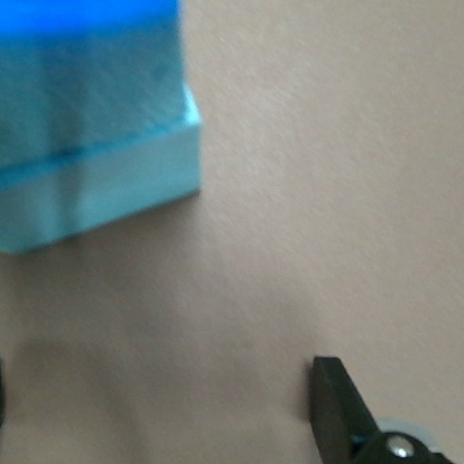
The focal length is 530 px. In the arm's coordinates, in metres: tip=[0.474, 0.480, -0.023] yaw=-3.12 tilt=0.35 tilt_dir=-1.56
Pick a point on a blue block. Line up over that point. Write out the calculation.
Blue block: pixel (22, 208)
Where the gripper would land: (162, 367)
Error right in the picture ≈ -0.027 m
Error up in the picture ≈ 0.041 m
Picture right, in the arm's axes = (cos(yaw), sin(yaw)) = (cos(-3.12), sin(-3.12)) = (-1.000, -0.022)
Picture up, in the arm's axes = (-sin(yaw), cos(yaw)) = (0.022, -1.000)
Move = error right · picture right + error up · picture up = -0.027 · (-1.000, -0.022) + 0.041 · (0.022, -1.000) = (0.028, -0.040) m
Goal = tip + move = (0.474, 0.480) + (0.028, -0.040) = (0.502, 0.440) m
Length of the move = √(0.028² + (-0.040)²) = 0.049 m
Lined up before the move (within 0.02 m)? 0.049 ≥ 0.02, so no
